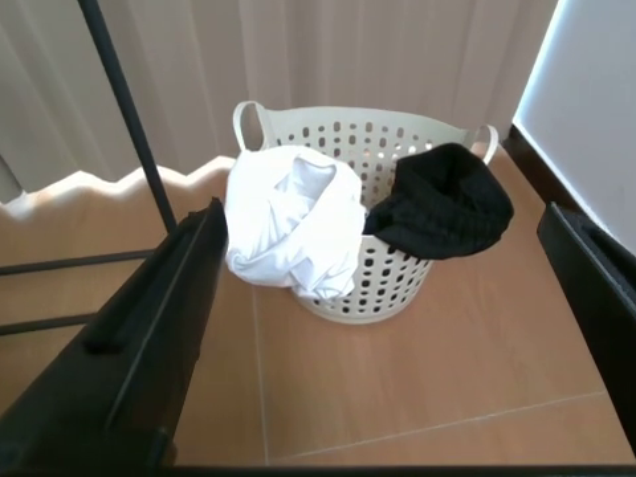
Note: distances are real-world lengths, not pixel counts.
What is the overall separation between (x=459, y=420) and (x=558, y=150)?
0.776 m

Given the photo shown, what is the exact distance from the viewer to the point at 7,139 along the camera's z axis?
107.8 centimetres

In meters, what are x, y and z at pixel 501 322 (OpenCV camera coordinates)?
(0.404, 0.185, 0.921)

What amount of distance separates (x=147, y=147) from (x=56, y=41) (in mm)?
434

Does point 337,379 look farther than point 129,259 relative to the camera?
No

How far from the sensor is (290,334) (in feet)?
2.995

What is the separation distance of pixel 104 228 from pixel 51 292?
20.1 centimetres

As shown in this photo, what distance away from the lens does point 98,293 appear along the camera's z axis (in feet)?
3.259

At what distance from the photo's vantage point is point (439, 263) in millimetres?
1031

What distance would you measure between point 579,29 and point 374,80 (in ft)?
1.655

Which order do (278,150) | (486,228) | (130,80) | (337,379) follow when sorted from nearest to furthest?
(486,228) → (278,150) → (337,379) → (130,80)

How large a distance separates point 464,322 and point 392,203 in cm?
37.8

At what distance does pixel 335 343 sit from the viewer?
895 mm

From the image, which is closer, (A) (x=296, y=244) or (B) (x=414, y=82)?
(A) (x=296, y=244)

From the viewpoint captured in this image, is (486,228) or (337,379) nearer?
(486,228)

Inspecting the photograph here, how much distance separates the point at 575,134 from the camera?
3.446ft

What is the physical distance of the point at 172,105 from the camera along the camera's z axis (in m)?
1.079

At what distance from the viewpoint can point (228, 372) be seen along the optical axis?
0.859 m

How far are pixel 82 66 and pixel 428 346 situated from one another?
3.216 ft

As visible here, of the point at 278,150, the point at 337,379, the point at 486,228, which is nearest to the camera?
the point at 486,228

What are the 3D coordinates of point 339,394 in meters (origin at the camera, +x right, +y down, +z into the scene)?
(0.043, 0.298, 0.825)

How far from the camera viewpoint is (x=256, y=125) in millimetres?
856

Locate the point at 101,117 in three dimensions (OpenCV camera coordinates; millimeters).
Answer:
(-527, -297, 1097)
